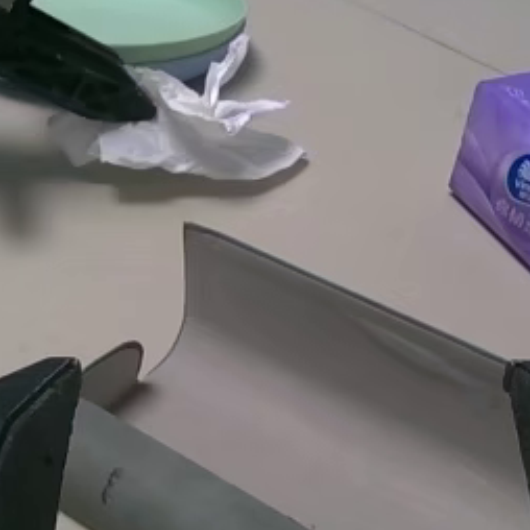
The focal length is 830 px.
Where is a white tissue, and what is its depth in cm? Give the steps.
Pixel: (199, 134)
Edge pixels: (75, 163), (272, 100)
Apparent size = √((272 - 75)² + (163 - 100)²) = 207 px
True size ≈ 10.2 cm
Distance = focal length · true size / apparent size = 830 · 10.2 / 207 = 40.9 cm
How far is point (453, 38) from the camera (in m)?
0.599
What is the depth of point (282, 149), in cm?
40.9
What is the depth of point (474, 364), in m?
0.232
